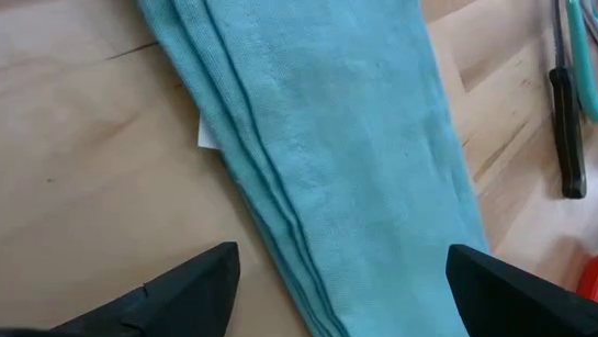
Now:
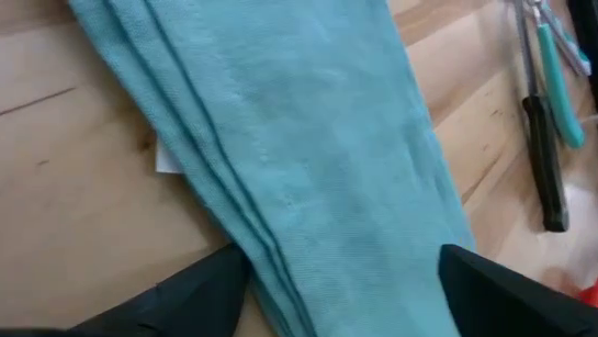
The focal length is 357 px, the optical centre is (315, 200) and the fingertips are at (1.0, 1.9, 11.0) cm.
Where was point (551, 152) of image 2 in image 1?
[574, 121]
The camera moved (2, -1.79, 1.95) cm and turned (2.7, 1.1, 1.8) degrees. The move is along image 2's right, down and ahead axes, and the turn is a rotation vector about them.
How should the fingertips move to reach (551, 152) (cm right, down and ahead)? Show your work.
Same point in image 1: (574, 121)
Lens distortion: small
Without the rotation = (574, 121) rotated by (-2.7, -1.1, -1.8) degrees = (559, 132)
Disparity in y = 132 - 152 = -20 px
Pixels from centre = 132 - 200 = -68 px
Depth = (focal length × move down - pixels from centre × move ahead) / disparity = (357 × (-1.79) - (-68) × 1.95) / (-20) = (-639.03 - (-132.6)) / (-20) = -506.43 / (-20) = 25.3 cm
Right of the camera ≈ 17.0 cm
Down from the camera ≈ -3.5 cm
Offset = (right, down, depth) - fingertips = (17.0, -3.5, 25.3) - (1.0, 1.9, 11.0) = (16.0, -5.4, 14.3) cm
Between the fingers? no
